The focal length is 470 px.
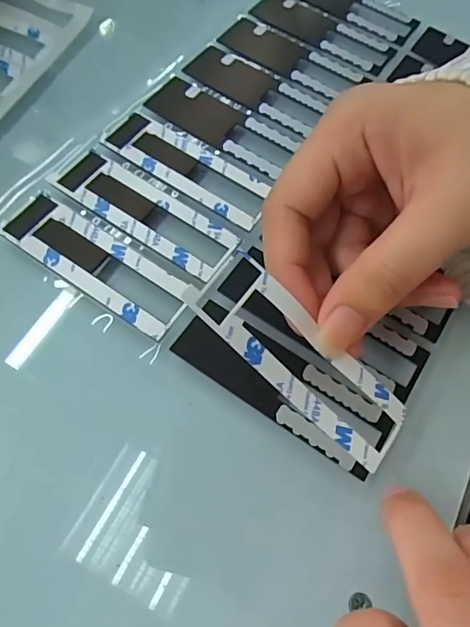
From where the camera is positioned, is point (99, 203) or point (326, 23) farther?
point (326, 23)

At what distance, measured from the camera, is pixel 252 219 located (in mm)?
214

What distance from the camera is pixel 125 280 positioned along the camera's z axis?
0.197m

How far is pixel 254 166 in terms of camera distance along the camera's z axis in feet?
0.750

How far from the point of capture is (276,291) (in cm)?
15.7

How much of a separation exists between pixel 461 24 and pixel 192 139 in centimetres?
44.4

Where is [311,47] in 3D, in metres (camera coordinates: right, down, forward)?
(0.043, -0.152, 0.269)

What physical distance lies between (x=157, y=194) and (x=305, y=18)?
0.155m

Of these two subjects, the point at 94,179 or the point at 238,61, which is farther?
the point at 238,61

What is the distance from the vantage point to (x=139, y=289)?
196 mm

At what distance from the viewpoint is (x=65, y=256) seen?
19.9cm

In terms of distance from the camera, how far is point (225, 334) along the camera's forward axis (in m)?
0.149

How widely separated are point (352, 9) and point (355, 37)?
2.3 cm

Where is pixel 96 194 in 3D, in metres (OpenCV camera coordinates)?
(-0.063, -0.054, 0.214)

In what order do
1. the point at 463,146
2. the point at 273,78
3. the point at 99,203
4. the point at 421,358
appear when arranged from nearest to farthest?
1. the point at 463,146
2. the point at 421,358
3. the point at 99,203
4. the point at 273,78

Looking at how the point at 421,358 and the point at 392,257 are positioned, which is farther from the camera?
the point at 421,358

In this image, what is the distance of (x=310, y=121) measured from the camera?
0.243 meters

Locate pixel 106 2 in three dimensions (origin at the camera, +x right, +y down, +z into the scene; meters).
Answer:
(-0.077, -0.186, 0.282)

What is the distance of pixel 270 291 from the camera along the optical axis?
0.156 metres

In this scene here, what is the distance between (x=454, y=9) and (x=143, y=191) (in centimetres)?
46.3

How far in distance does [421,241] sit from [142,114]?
0.160m

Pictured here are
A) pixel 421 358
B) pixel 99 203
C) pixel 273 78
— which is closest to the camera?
pixel 421 358
